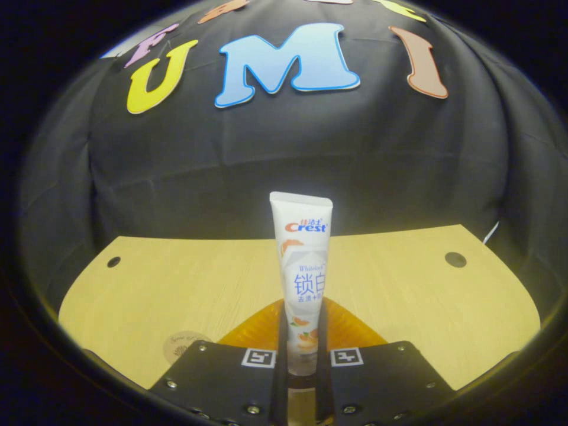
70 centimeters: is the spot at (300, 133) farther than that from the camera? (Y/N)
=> N
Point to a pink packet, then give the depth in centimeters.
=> not in this picture
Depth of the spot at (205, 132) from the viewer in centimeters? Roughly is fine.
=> ~44 centimeters
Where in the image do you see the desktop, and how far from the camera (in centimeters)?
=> (397, 284), 26 centimeters
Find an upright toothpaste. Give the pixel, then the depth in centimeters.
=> (302, 254), 10 centimeters
